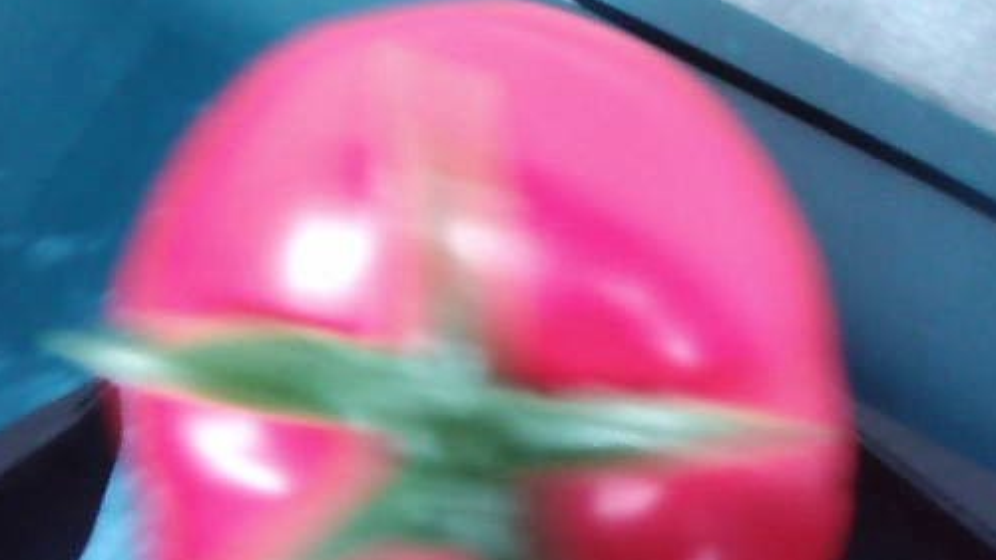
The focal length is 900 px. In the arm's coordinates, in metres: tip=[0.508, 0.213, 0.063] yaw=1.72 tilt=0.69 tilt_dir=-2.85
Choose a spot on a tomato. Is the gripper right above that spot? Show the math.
Tomato: at (644, 262)
Where the gripper would land: (457, 404)
Offset right in the image: about 0.021 m
Offset up in the image: about 0.009 m
Image right, in the arm's axes = (cos(yaw), sin(yaw)) = (cos(1.72), sin(1.72)) = (-0.149, 0.989)
Image up, in the arm's axes = (-sin(yaw), cos(yaw)) = (-0.989, -0.149)
Move = offset right * image right + offset up * image up = 0.021 * (-0.149, 0.989) + 0.009 * (-0.989, -0.149) = (-0.012, 0.019) m
New position = tip + move = (0.508, 0.213) + (-0.012, 0.019) = (0.496, 0.232) m
Length of the move = sqrt((-0.012)^2 + 0.019^2) = 0.022 m
Lined up (within 0.02 m)? 0.022 >= 0.02, so no
